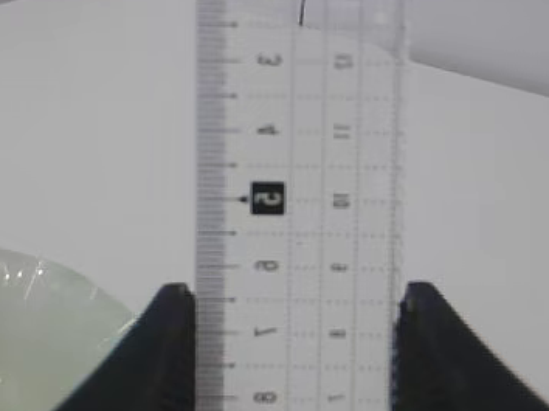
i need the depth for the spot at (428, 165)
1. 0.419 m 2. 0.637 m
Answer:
2
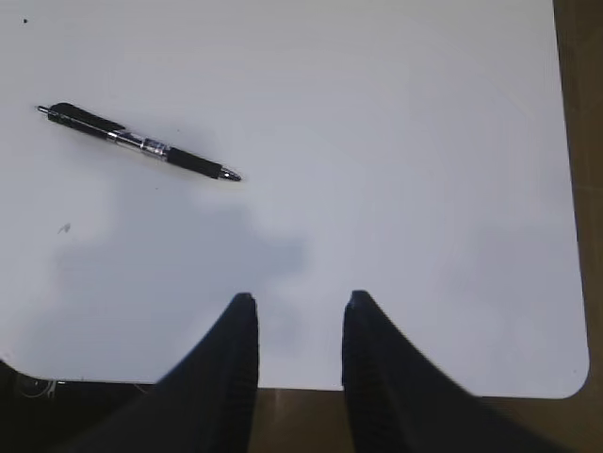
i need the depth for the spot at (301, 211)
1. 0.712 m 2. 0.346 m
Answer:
2
